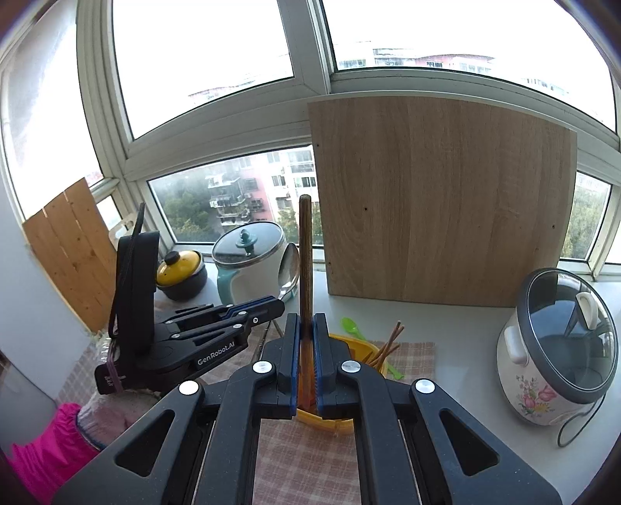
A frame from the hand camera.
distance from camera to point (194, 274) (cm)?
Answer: Its depth is about 58.6 cm.
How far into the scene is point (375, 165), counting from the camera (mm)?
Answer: Close to 377 mm.
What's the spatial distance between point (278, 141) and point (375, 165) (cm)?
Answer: About 21.3 cm apart.
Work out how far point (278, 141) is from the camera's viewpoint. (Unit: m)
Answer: Roughly 0.458 m from the viewpoint.
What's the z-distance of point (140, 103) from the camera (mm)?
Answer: It's roughly 478 mm from the lens.
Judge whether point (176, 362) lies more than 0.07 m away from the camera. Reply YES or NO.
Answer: YES
